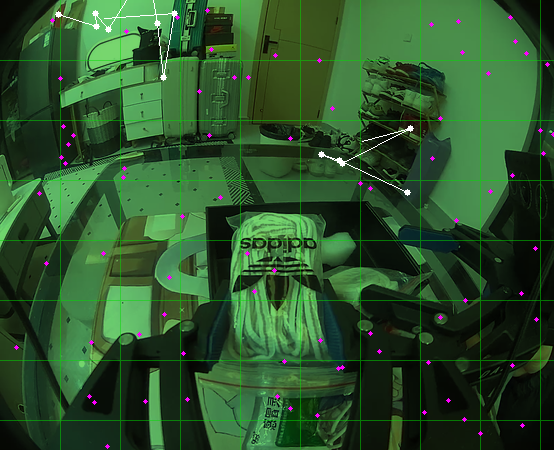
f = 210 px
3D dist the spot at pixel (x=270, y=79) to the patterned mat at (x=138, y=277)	7.7 feet
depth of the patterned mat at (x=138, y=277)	0.6 feet
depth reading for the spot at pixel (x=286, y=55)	5.6 feet
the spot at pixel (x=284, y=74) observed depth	6.1 feet
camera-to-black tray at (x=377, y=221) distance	0.7 feet
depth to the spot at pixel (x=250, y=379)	0.3 feet
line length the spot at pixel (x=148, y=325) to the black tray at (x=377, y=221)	0.8 feet
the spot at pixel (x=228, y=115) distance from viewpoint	5.1 feet
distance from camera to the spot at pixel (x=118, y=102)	4.2 feet
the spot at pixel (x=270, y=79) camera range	6.1 feet
